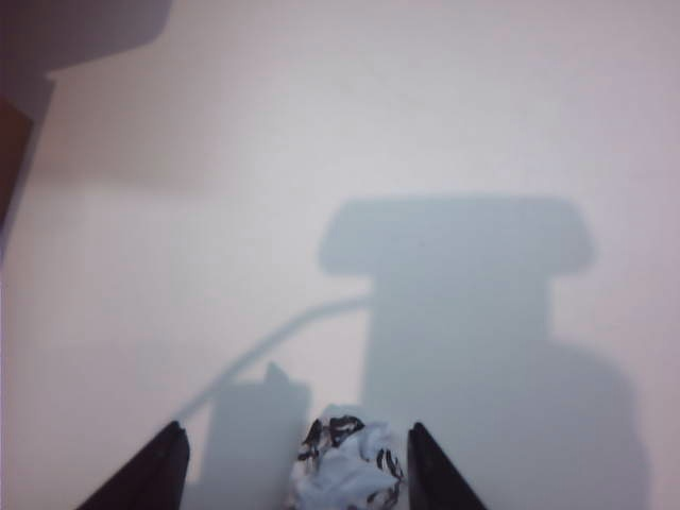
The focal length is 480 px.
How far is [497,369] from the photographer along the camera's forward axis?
0.481 ft

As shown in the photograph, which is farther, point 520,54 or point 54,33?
point 54,33

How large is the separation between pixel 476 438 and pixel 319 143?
108 mm

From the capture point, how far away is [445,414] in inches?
5.73

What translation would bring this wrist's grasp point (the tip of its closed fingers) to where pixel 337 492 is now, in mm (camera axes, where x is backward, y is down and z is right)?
(-29, 24, 7)

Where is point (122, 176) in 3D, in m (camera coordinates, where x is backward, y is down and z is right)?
(-0.176, -0.028, -0.081)

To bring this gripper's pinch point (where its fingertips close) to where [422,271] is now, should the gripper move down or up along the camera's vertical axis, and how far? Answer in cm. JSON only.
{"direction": "up", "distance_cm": 3.1}

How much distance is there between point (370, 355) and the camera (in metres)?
0.152

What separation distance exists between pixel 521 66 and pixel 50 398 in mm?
195

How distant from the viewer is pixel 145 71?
0.185 metres

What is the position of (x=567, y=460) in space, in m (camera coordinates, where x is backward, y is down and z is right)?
(-0.139, 0.059, 0.063)

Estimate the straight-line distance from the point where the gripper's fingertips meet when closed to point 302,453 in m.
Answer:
0.046

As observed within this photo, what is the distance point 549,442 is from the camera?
0.141 m

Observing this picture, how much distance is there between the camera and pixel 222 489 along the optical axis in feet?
0.486

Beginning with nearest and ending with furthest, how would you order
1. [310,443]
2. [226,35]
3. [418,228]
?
[310,443]
[418,228]
[226,35]

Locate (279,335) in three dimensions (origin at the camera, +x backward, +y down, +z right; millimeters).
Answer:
(-157, 27, -21)

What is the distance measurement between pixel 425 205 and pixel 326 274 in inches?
1.58

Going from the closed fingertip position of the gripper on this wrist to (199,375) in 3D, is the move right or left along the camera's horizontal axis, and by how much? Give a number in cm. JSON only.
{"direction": "left", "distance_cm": 3.9}

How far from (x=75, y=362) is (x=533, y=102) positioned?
17.7 cm

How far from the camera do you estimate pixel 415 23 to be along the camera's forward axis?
0.177m

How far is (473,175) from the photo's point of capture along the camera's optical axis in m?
0.161

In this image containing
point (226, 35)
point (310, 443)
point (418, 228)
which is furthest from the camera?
point (226, 35)

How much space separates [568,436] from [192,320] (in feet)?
0.398

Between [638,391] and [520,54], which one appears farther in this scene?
[520,54]

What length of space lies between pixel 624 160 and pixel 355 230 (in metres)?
0.089

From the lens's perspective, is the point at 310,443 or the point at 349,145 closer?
the point at 310,443

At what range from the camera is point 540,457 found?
140 millimetres
